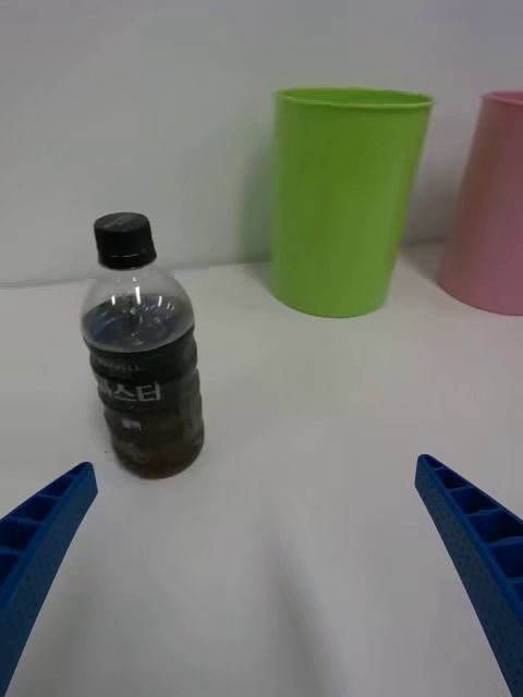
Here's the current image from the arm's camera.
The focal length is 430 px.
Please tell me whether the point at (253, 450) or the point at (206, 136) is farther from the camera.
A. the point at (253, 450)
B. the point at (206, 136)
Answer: B
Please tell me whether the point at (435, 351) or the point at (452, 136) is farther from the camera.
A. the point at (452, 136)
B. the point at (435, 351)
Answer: A
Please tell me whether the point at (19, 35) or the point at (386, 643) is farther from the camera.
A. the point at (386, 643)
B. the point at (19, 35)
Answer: B
